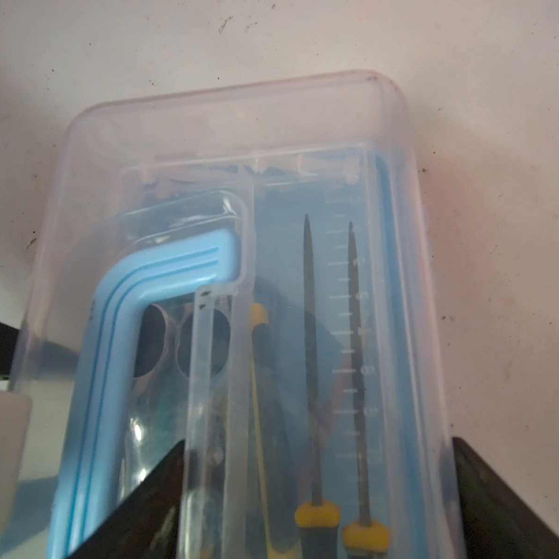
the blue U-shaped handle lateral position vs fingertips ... left 0.06 metres
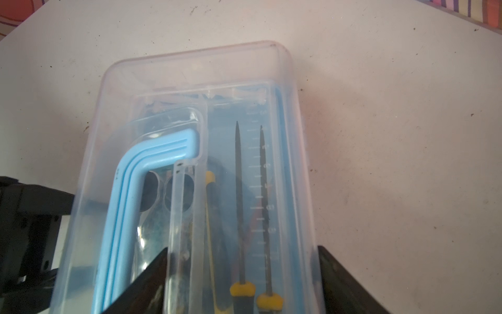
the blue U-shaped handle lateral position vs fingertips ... left 0.05 metres
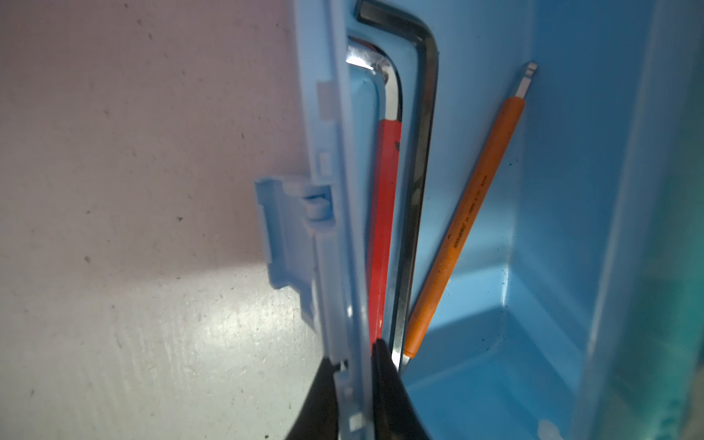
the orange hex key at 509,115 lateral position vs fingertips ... right 0.09 metres
